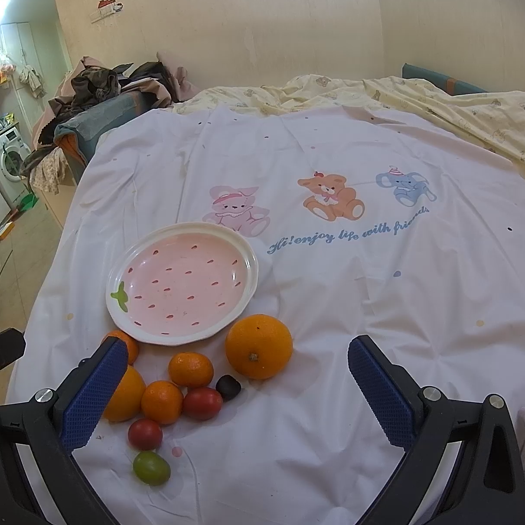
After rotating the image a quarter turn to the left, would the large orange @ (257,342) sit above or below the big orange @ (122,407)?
Above.
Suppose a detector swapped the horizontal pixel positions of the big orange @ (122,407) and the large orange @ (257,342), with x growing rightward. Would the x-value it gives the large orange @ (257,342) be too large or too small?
Too small.
